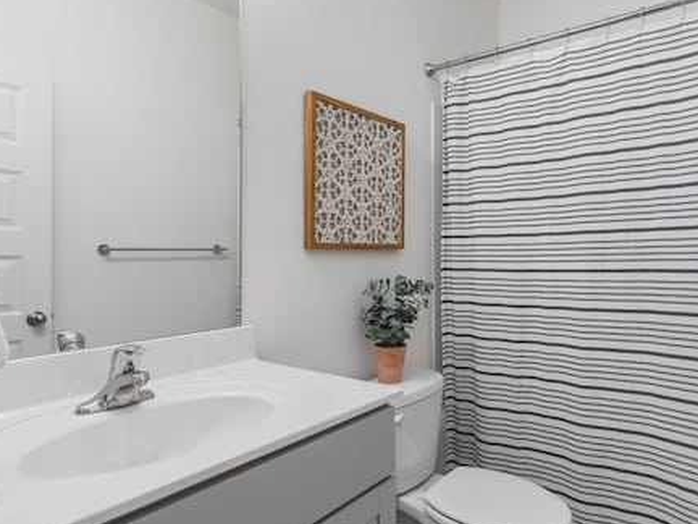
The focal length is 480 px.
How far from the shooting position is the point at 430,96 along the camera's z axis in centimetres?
198

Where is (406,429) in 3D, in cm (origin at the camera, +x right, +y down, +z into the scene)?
(18, 51, 145)

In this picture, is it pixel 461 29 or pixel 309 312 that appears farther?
pixel 461 29

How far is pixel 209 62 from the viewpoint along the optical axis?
4.08ft

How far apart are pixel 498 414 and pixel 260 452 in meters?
1.29

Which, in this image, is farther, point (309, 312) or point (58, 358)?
point (309, 312)

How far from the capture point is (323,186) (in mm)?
1488

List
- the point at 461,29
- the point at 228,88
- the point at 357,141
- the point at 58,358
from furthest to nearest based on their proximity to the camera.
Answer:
the point at 461,29, the point at 357,141, the point at 228,88, the point at 58,358

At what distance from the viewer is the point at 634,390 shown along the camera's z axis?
1.45 metres

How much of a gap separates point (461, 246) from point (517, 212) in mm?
268

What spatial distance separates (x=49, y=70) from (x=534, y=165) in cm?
143

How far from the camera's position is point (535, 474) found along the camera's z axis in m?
1.69

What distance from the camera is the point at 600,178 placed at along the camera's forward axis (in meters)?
1.51

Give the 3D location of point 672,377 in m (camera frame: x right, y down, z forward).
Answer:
(1.00, 0.36, 1.36)

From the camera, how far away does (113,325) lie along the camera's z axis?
1.09 metres

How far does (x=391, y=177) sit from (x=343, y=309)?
0.53 m

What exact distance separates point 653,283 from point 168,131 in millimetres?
1455

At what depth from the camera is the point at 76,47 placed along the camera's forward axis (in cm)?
103

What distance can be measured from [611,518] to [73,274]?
173 cm

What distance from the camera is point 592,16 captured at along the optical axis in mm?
2049

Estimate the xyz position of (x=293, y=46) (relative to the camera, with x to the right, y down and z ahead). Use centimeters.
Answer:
(-16, -63, 141)

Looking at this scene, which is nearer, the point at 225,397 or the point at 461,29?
the point at 225,397

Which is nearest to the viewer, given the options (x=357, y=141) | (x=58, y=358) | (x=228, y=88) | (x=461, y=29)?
(x=58, y=358)
